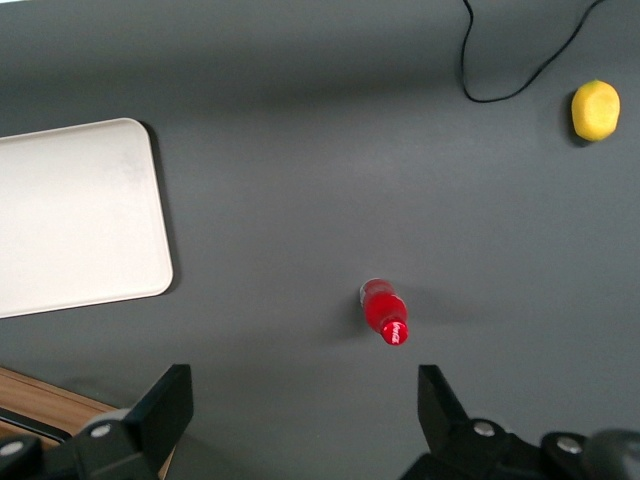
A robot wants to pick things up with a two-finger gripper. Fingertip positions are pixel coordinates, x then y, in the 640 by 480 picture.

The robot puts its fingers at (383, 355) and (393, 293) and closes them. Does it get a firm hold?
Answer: Yes

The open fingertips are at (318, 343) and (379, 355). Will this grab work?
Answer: No

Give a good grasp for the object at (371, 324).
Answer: [[369, 330], [409, 306]]

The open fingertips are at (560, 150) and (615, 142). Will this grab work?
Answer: No

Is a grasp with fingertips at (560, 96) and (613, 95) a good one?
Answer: Yes

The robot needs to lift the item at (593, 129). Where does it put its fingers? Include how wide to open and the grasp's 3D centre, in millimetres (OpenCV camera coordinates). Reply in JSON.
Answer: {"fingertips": [[579, 84], [586, 145]], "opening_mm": 90, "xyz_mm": [385, -188, 568]}

